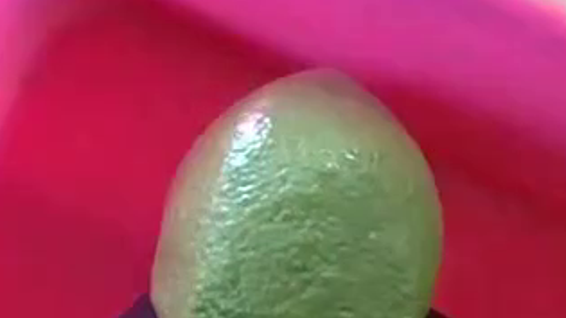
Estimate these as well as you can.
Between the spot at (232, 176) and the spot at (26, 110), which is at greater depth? spot at (26, 110)
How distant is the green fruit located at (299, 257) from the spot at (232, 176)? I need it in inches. 0.6
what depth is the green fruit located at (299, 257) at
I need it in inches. 3.0
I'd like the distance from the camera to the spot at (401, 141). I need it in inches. 3.5
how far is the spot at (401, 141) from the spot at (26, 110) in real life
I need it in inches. 3.6
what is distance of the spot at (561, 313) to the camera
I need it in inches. 5.6
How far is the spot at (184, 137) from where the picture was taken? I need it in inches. 5.4
